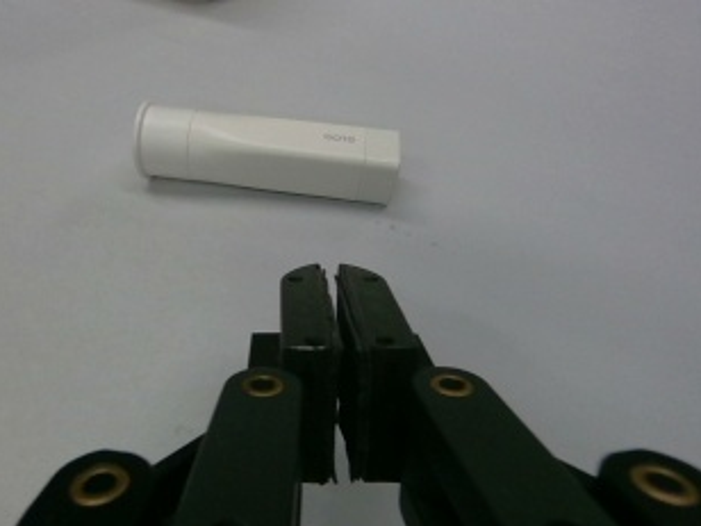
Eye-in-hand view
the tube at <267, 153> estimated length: 8.9 cm
